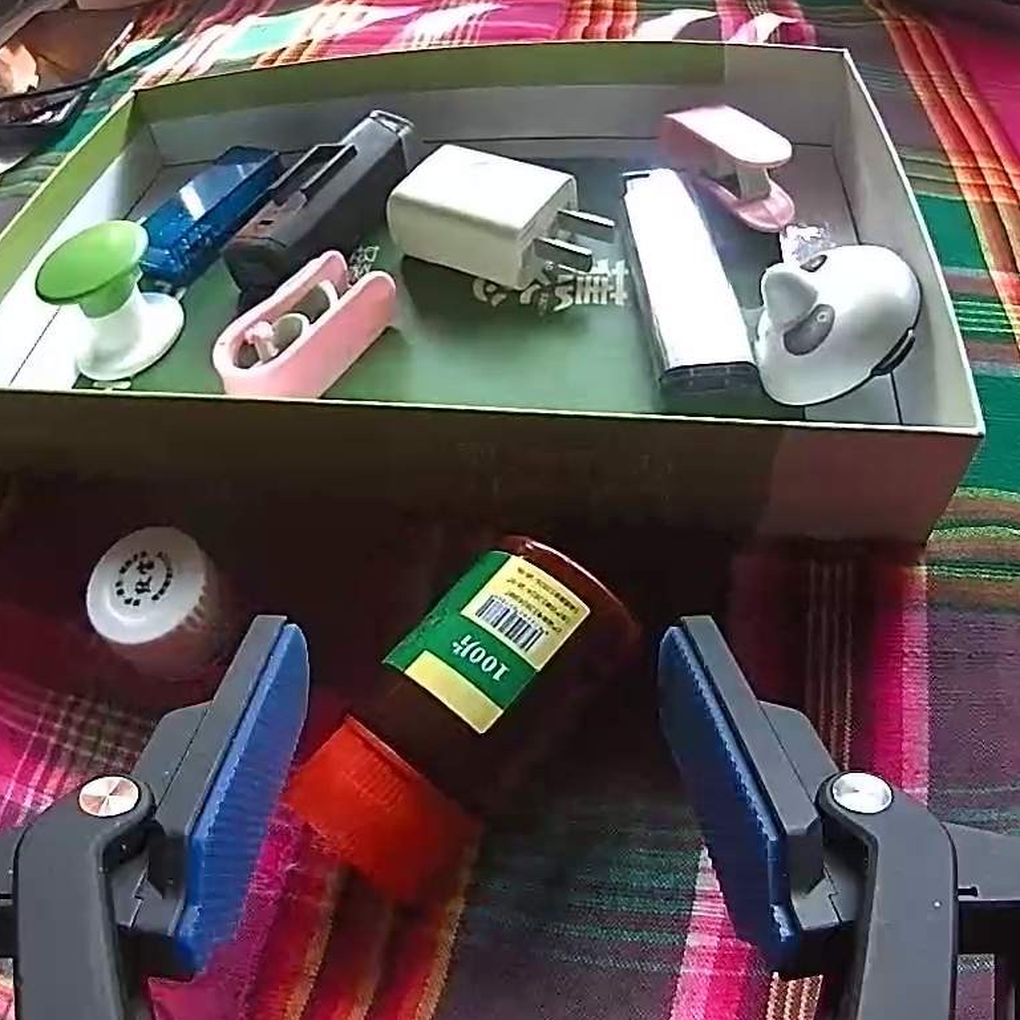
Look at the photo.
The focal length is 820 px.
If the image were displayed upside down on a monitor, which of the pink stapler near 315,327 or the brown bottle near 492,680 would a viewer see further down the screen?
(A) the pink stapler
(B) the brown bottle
(A) the pink stapler
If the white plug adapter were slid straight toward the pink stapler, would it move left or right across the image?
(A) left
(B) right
(A) left
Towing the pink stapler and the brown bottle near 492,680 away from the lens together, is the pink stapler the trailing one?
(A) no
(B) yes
(A) no
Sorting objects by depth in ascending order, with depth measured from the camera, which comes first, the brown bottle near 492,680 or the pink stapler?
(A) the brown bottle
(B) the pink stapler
(A) the brown bottle
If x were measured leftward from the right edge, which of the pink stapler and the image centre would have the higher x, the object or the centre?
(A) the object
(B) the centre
(A) the object
